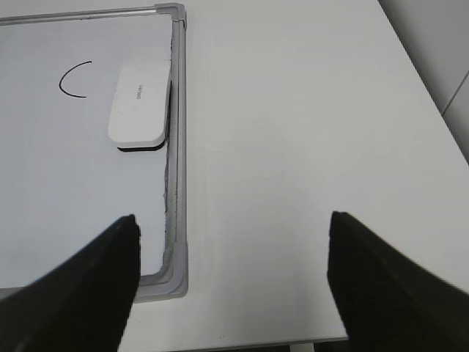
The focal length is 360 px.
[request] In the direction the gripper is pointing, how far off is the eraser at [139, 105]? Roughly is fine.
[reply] About 0.30 m
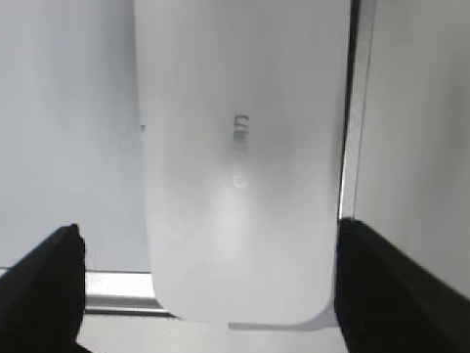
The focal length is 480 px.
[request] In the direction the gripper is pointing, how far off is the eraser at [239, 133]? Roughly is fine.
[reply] About 0.05 m
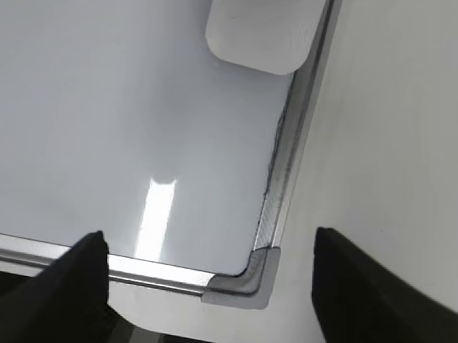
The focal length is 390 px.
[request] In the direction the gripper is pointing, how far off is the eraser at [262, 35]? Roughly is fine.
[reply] About 0.15 m
